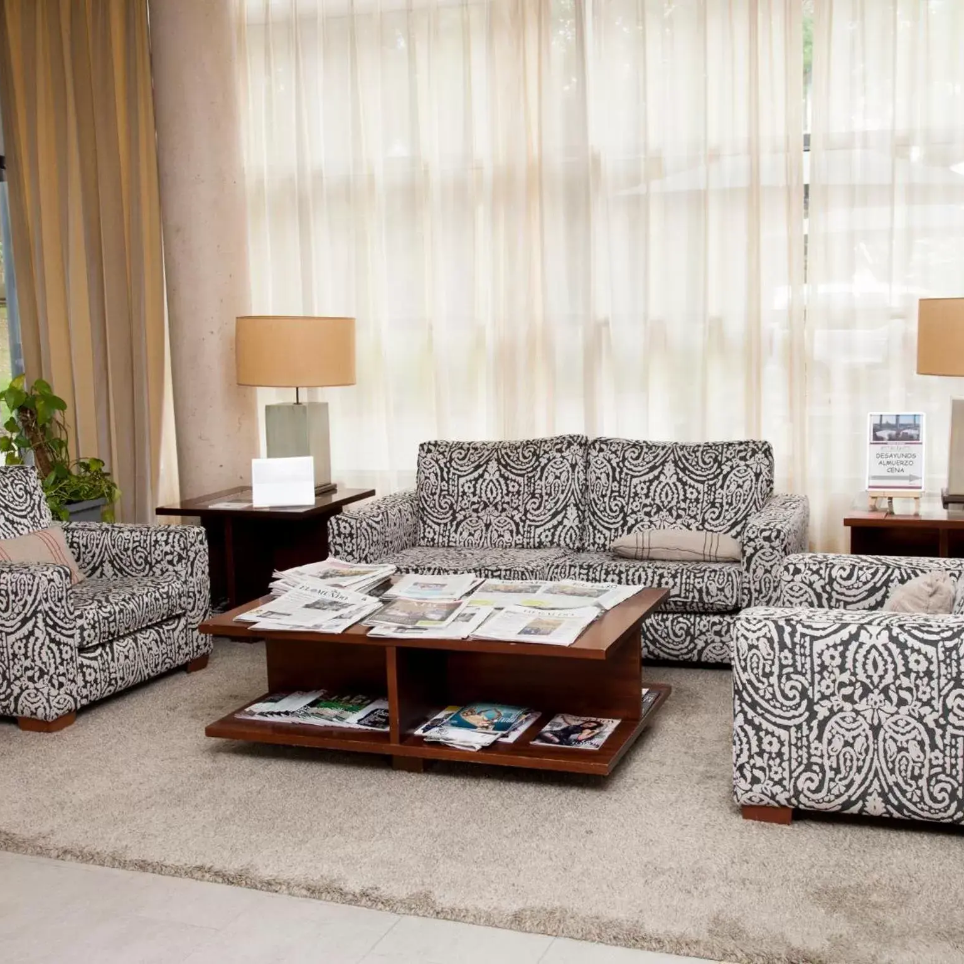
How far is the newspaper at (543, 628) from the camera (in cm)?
358.0
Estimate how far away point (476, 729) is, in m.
3.670
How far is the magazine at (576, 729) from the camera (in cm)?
363.1
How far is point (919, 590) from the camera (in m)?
3.365
